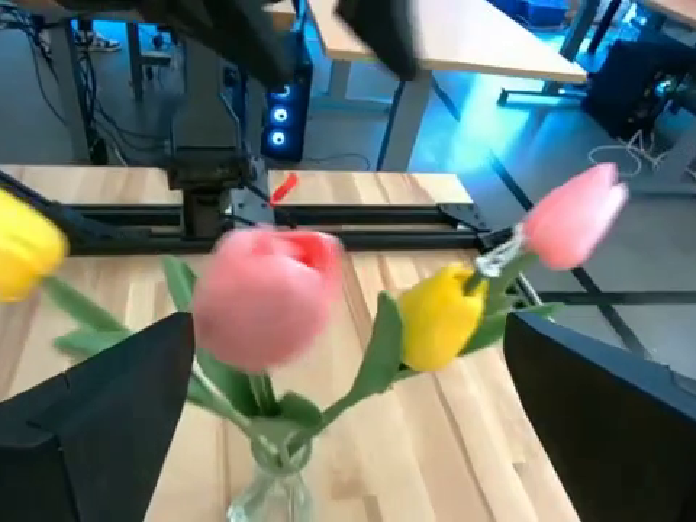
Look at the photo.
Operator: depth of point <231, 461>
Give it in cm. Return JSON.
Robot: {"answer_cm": 38.7}
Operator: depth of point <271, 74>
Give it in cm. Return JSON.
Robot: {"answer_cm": 16.2}
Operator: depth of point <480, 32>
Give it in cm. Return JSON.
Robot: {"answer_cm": 147.8}
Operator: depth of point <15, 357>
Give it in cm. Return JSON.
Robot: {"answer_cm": 41.6}
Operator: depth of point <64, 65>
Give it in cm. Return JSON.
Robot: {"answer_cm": 128.8}
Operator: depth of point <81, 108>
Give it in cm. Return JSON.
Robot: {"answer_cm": 139.4}
